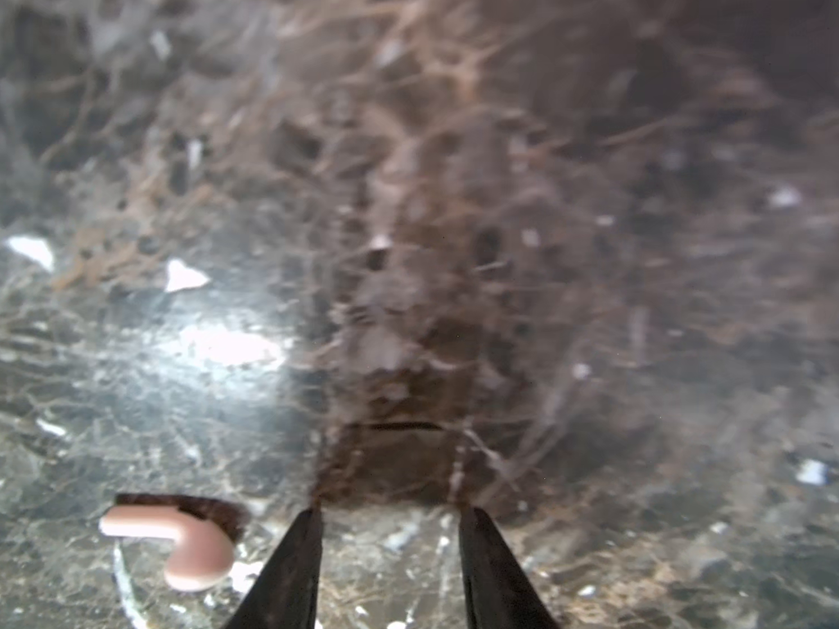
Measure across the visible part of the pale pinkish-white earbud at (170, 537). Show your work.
Actual size: about 2.9 cm
Endpoints: (129, 505), (222, 578)
Size in pixels = sqrt((222 - 129)^2 + (578 - 505)^2) = 118 px
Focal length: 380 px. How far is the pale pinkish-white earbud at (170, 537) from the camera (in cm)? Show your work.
Distance = focal length * actual size / size in pixels = 380 * 2.9 / 118 = 9.3 cm
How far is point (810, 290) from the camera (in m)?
0.074
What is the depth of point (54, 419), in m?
0.086
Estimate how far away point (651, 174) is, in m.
0.066
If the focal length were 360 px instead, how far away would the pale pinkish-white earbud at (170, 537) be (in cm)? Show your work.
Distance = focal length * actual size / size in pixels = 360 * 2.9 / 118 = 8.8 cm
